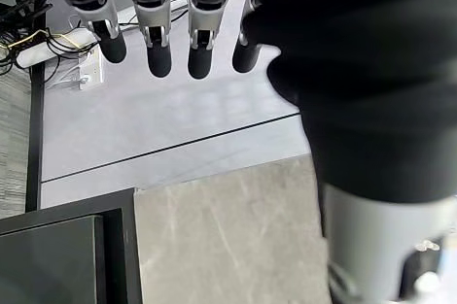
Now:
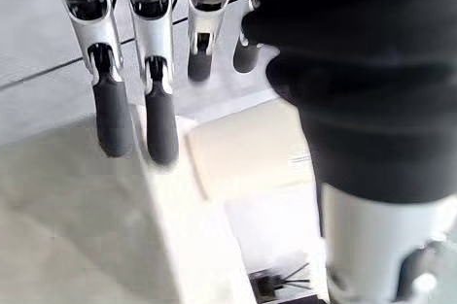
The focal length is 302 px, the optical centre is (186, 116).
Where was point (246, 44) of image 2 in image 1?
on the gripper
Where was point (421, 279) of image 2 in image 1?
on the gripper
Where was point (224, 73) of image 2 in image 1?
hidden
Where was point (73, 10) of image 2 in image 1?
on the gripper
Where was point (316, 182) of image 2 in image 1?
on the gripper
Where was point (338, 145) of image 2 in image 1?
on the gripper
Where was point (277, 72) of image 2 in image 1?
on the gripper
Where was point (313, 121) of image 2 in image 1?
on the gripper
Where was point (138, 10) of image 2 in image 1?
on the gripper
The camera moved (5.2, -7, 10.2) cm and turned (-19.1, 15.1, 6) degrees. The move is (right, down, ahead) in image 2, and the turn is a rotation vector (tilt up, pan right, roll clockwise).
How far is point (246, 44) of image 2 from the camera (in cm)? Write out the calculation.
Same point in image 1: it moves with the camera, so can't triangulate
Estimated depth ~ 13.9 cm
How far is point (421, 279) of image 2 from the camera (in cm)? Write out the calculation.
Same point in image 1: it moves with the camera, so can't triangulate
Estimated depth ~ 7.3 cm
